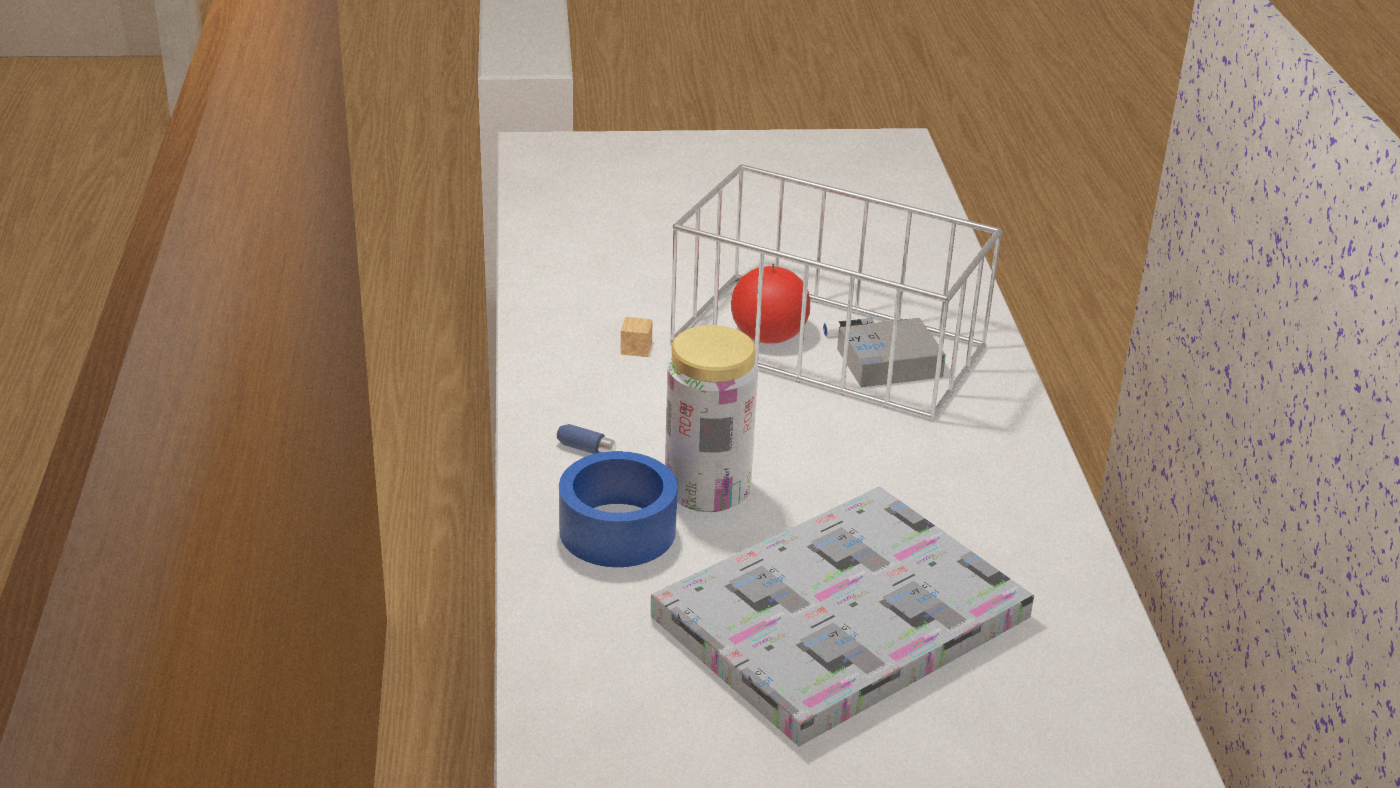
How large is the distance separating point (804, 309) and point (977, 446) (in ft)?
0.673

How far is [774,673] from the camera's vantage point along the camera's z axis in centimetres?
136.8

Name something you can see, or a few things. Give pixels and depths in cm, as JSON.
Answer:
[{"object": "cube", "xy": [636, 337], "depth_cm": 176.8}, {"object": "plug", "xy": [585, 439], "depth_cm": 163.0}]

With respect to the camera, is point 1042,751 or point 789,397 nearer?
point 1042,751

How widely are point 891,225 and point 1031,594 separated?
0.669 m

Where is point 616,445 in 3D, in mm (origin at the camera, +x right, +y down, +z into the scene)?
(-75, 46, 1634)

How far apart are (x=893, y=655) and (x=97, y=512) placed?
68.6 cm

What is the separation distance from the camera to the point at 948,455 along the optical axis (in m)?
1.656

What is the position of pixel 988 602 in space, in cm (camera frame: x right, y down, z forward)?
(22.9, 16.6, 144.6)

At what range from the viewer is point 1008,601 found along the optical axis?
1447mm

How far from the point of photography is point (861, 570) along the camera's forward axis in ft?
4.836

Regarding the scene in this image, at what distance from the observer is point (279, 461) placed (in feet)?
5.013

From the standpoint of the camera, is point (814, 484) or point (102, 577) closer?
point (102, 577)

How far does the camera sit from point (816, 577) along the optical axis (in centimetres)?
146.5

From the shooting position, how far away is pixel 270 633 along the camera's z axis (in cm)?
145.3

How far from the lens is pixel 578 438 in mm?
1632

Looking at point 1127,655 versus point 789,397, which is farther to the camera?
point 789,397

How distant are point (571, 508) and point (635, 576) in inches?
3.03
